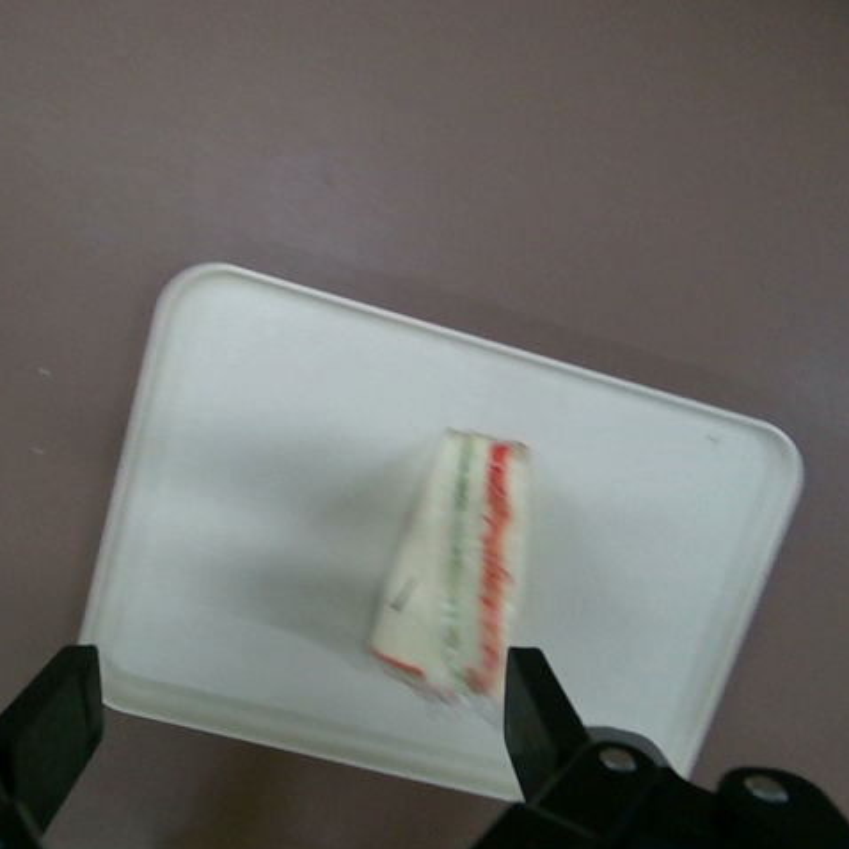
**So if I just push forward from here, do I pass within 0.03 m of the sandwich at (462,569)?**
Nope

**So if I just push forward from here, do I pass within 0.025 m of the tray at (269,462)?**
Nope

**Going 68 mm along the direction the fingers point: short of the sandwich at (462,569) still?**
Yep

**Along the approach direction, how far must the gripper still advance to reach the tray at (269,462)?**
The tray at (269,462): 9.0 in.

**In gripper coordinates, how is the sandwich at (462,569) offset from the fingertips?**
Move 2.5 in to the right, 1.6 in down and 6.5 in forward.

